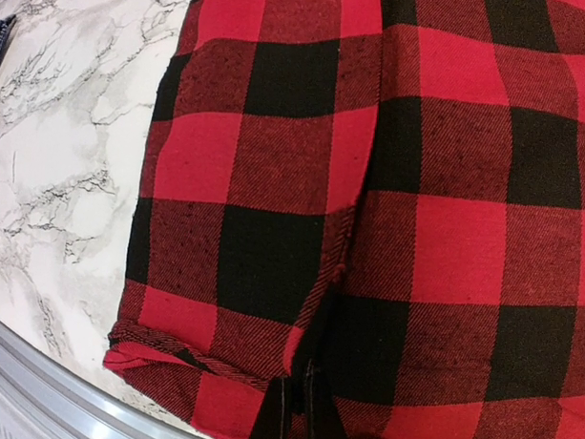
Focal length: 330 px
Query: Give the depth of the surface at (171, 209) relative to the camera. [cm] Answer in a sentence.
Result: I'd say 14 centimeters.
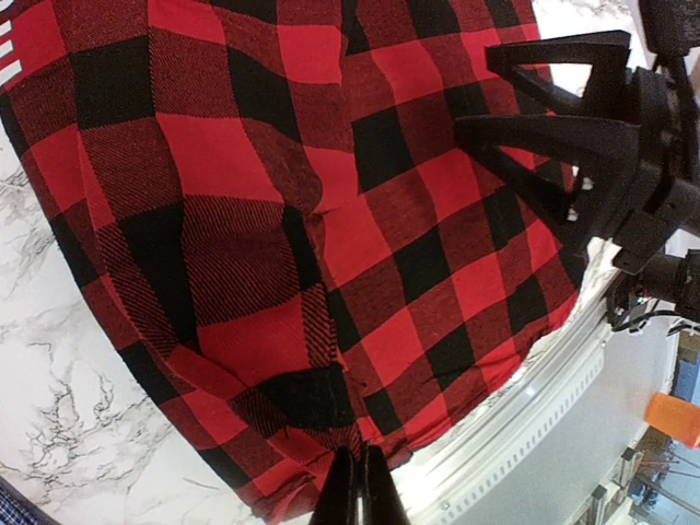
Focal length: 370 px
Query: Give the depth of the surface at (170, 468) relative to the camera. [cm] Answer in a sentence.
Result: I'd say 20 centimeters.
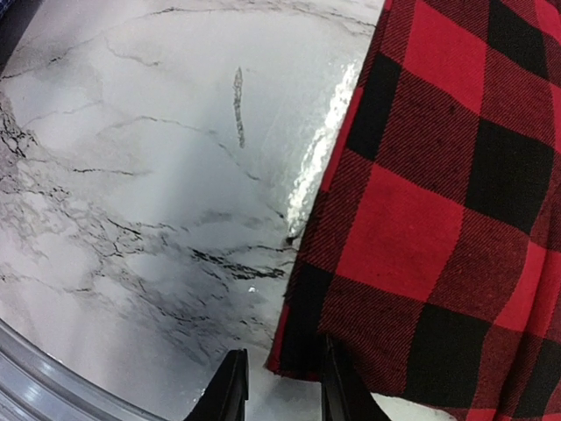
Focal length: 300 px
Query: Give the depth of the surface at (253, 288) relative to the camera. [cm] Answer in a sentence.
Result: I'd say 10 centimeters.
